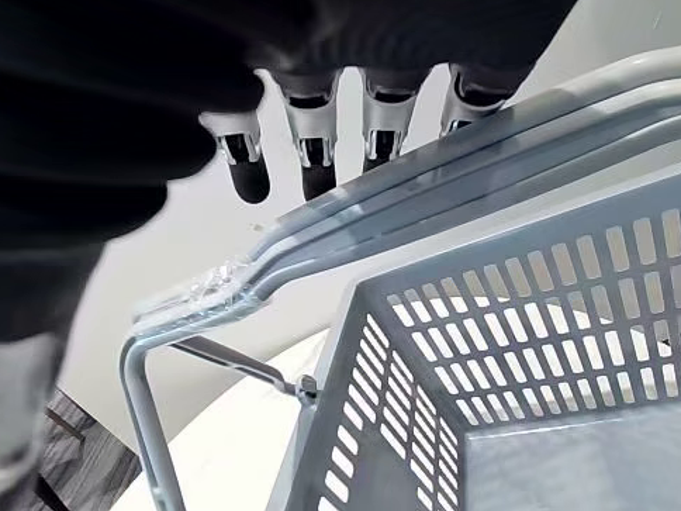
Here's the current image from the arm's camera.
How long would a straight line from the paired grey handles at pixel (508, 161) to point (450, 259) be in millimeters? Use a full sentence. The distance of the paired grey handles at pixel (508, 161) from point (450, 259) is about 201 mm.
Measure the straight-line distance from point (459, 35) to point (674, 190). Use millimeters. Use a full sentence. As the crow flies, point (459, 35) to point (674, 190) is 227 mm.
What's the straight distance from point (498, 270) over to point (389, 285) in millimeters? Use a full sentence. As the crow flies, point (498, 270) to point (389, 285) is 69 mm.
What's the range from the camera to the paired grey handles at pixel (508, 161) in millimeters? Use a full sentence. The paired grey handles at pixel (508, 161) has a depth from the camera of 80 mm.
Which object lies further away from the lens, point (405, 338) or point (459, 35)? Use a full sentence. Of point (405, 338) and point (459, 35), the more distant from the viewpoint is point (405, 338).
Using depth, how far is point (64, 251) from point (405, 338) in millimeters? Use a full sentence. The 3D distance between point (64, 251) and point (405, 338) comes to 259 mm.
How far back from the lens is point (674, 190) in millimeters? Use a full sentence. From the viewpoint of this photo, point (674, 190) is 233 mm away.
Find out if point (450, 259) is farther than 200 mm from the camera
True or false? true
